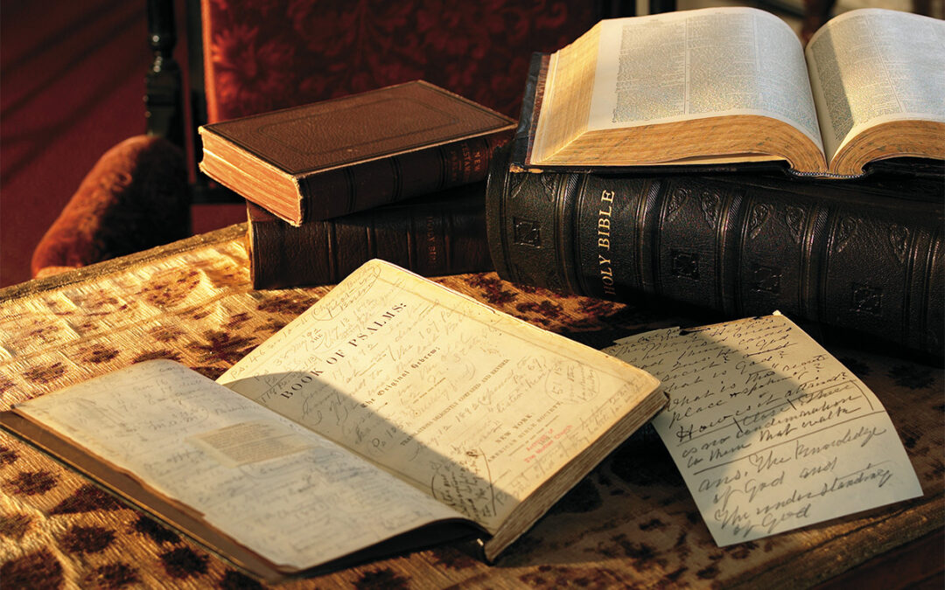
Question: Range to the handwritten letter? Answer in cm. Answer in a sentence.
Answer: The z-distance from the camera to the handwritten letter is 72.4 cm.

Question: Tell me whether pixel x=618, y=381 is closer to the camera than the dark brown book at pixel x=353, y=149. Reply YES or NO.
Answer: YES

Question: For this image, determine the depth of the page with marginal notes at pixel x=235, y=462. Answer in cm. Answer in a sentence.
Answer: By my estimate, the page with marginal notes at pixel x=235, y=462 is 66.4 cm from the camera.

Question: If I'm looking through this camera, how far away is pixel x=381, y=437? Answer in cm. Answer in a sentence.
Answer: Seen from the camera, pixel x=381, y=437 lies at a depth of 71.6 cm.

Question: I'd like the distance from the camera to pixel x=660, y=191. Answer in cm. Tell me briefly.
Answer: The distance from the camera to pixel x=660, y=191 is 83.8 cm.

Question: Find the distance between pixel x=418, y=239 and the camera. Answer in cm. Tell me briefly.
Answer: The image puts pixel x=418, y=239 at a depth of 92.8 cm.

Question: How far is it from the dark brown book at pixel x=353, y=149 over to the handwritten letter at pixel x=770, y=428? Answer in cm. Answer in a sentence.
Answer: The actual distance between the dark brown book at pixel x=353, y=149 and the handwritten letter at pixel x=770, y=428 is close to 33.3 cm.

